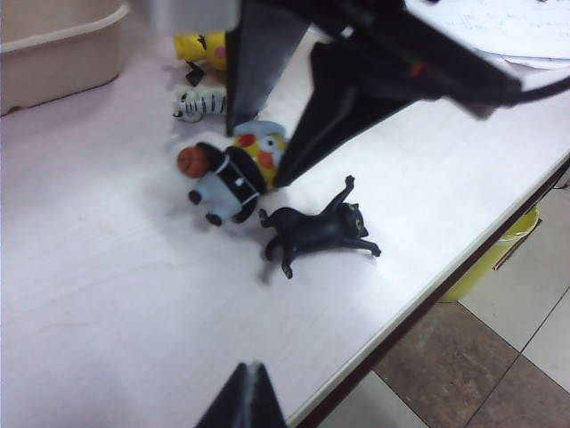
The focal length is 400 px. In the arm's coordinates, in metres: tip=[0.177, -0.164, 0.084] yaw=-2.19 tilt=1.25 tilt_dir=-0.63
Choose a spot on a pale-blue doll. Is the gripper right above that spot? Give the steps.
Pale-blue doll: pixel (233, 175)
Where the gripper would land: below the picture
Gap right in the picture ~ -0.019 m
Gap up in the picture ~ 0.112 m
Picture right, in the arm's axes = (cos(yaw), sin(yaw)) = (cos(-2.19), sin(-2.19)) = (-0.580, -0.814)
Picture up, in the arm's axes = (-sin(yaw), cos(yaw)) = (0.814, -0.580)
Move = gap right * picture right + gap up * picture up = -0.019 * (-0.580, -0.814) + 0.112 * (0.814, -0.580) = (0.102, -0.049) m
Goal = tip + move = (0.177, -0.164) + (0.102, -0.049) = (0.279, -0.213) m
Distance to move = sqrt(0.102**2 + (-0.049)**2) = 0.113 m
Lined up (within 0.02 m)? 0.113 >= 0.02, so no
